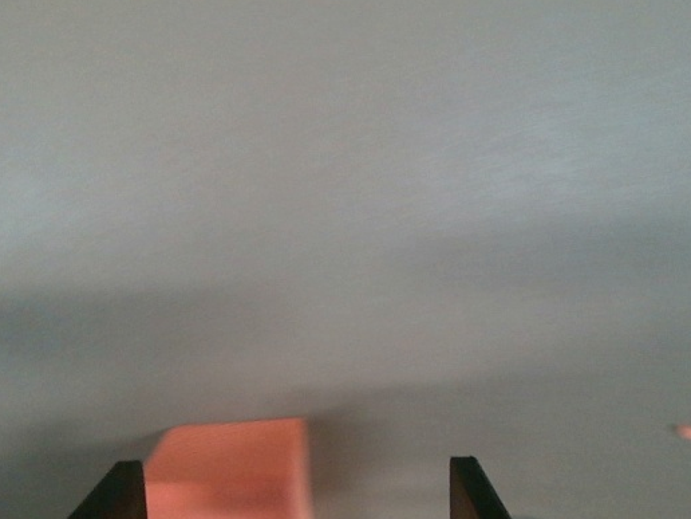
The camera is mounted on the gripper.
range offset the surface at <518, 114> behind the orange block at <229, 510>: 7 centimeters
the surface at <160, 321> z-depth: 24 centimeters
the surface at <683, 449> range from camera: 25 centimeters
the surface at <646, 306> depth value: 25 centimeters
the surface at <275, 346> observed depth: 24 centimeters
